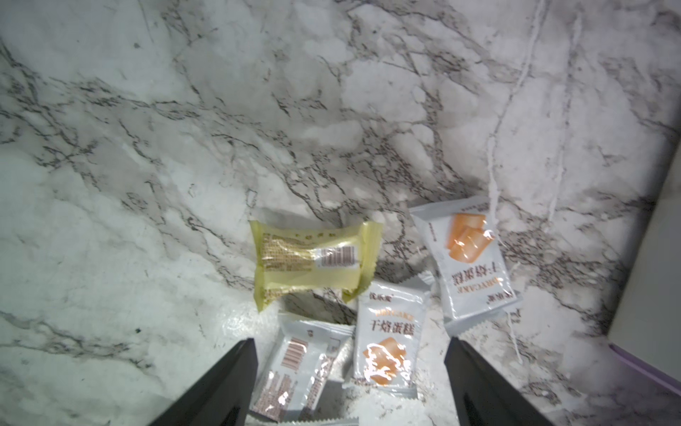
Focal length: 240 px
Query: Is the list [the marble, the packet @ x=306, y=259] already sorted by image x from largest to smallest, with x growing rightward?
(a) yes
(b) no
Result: b
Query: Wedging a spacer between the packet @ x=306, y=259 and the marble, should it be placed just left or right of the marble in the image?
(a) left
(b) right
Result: b
